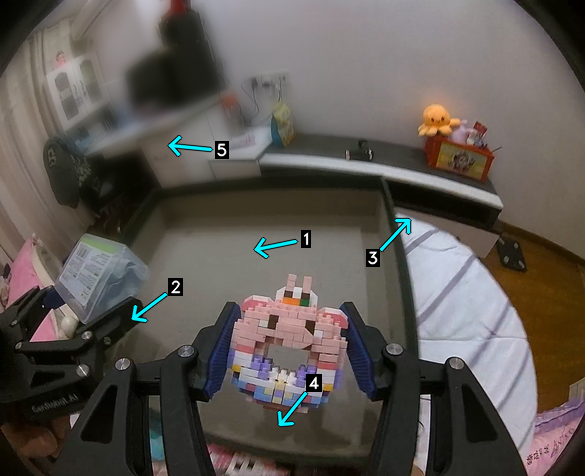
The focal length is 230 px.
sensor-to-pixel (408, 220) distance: 233 mm
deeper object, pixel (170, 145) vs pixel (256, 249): pixel (170, 145)
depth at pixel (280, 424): 124 mm
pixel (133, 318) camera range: 110 mm
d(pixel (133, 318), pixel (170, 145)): 1033 mm
